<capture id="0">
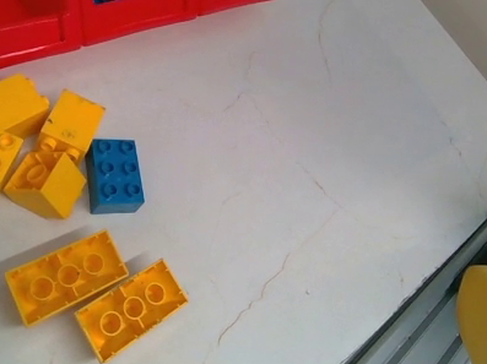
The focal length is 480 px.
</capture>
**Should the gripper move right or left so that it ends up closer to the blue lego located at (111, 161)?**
left

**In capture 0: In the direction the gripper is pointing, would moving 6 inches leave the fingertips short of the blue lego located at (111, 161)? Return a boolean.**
true

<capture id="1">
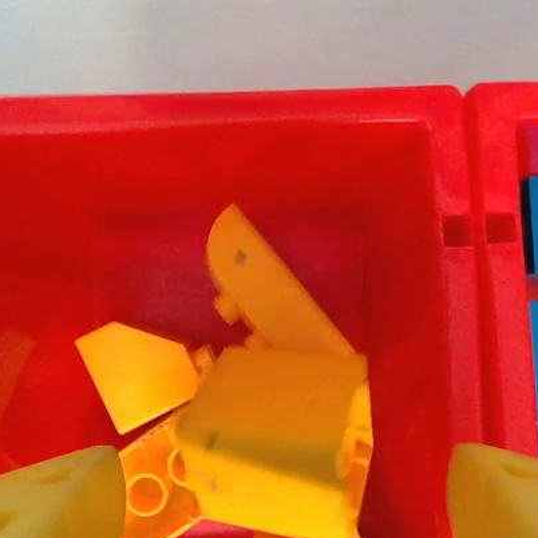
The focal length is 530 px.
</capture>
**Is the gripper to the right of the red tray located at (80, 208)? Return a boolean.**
true

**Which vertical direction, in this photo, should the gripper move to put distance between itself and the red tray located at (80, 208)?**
down

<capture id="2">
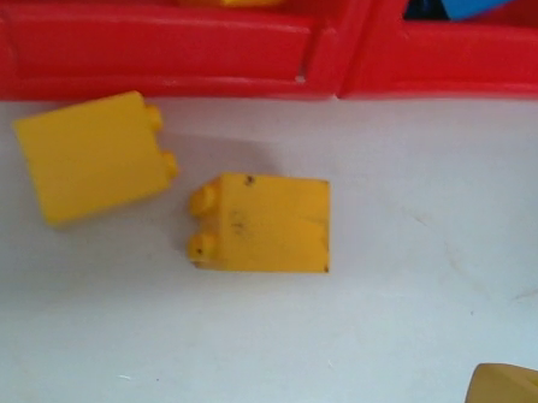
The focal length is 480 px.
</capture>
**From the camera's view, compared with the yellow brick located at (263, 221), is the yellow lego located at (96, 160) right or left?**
left

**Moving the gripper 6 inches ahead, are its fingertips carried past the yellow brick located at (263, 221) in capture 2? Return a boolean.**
true

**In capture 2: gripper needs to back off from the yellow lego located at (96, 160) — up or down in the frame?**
down

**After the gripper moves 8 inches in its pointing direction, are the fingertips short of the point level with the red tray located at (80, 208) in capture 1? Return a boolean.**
false

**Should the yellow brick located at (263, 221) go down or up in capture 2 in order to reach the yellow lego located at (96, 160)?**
up

